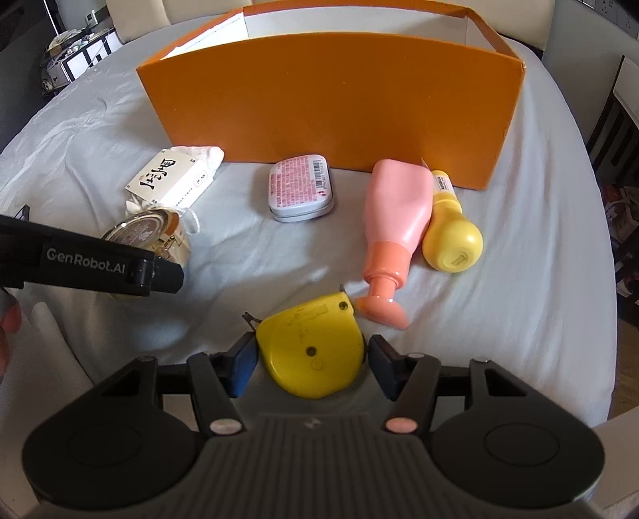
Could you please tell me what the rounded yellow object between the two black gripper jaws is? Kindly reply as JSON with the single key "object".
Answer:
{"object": "tape measure"}
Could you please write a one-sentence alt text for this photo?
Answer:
A black robotic gripper reaches toward small items and an open orange box on a table covered with pale grey cloth.
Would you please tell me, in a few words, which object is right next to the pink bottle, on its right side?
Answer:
The yellow bottle
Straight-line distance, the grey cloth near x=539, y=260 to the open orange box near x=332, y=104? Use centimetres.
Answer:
Roughly 18.9 cm.
